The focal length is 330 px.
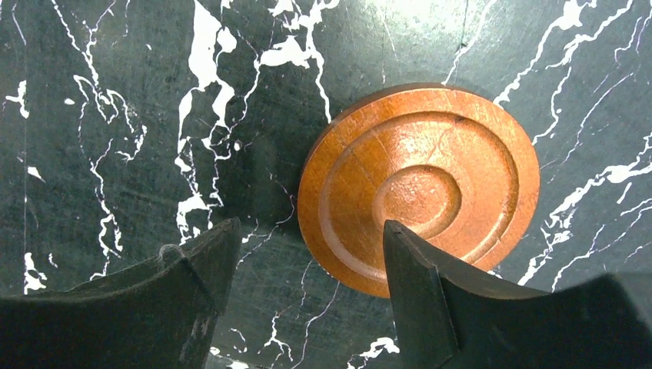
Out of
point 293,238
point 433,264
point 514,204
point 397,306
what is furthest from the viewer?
point 293,238

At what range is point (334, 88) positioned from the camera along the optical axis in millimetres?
138

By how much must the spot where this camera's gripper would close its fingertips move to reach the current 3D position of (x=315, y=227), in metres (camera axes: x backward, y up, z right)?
(-0.008, -0.001, 0.003)

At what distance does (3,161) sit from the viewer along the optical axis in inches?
6.00

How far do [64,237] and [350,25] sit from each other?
176 mm

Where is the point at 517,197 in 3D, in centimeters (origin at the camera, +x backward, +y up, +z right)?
(-15.0, -0.5, 8.7)

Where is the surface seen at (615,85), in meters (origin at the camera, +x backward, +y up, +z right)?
(-0.138, 0.043, 0.121)

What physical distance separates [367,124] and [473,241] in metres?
0.082

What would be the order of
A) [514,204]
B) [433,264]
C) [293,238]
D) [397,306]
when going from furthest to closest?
[293,238] > [514,204] > [397,306] > [433,264]

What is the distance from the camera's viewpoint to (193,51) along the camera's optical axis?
131mm

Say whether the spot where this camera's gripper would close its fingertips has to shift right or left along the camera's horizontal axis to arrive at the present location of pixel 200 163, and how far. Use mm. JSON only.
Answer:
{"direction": "left", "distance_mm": 50}

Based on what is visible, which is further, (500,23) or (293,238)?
(293,238)

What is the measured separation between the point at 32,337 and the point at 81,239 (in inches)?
5.95

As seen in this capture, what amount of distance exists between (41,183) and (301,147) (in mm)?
126

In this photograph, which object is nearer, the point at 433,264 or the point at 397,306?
the point at 433,264

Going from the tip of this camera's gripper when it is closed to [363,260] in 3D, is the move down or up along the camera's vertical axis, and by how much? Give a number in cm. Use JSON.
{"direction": "down", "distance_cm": 1.9}

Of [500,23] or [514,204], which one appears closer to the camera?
[500,23]

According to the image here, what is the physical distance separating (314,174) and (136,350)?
91mm

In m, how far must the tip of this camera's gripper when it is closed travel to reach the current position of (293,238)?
0.027

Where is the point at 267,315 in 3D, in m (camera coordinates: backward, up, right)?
(-0.198, -0.076, -0.035)

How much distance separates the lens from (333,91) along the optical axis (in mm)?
139

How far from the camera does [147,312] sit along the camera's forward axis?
0.238 ft

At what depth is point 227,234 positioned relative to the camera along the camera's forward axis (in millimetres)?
131

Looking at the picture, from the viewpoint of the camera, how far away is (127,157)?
15.2 cm

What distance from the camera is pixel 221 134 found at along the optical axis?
0.147 m

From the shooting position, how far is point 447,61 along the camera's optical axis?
0.437ft

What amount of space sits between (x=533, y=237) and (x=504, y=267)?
0.022 meters
